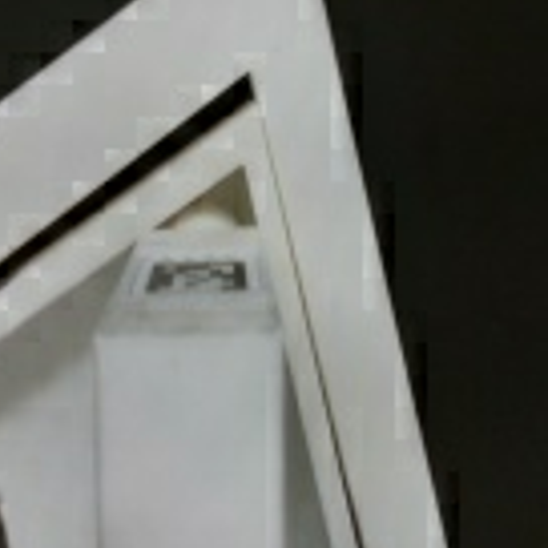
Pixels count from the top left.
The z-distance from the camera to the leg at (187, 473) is 4.1 inches.
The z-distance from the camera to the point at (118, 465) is 4.1 inches.
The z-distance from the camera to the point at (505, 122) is 7.6 inches.
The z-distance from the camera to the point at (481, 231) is 7.7 inches.
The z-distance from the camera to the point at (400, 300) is 7.7 inches.
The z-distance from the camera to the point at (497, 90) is 7.5 inches.
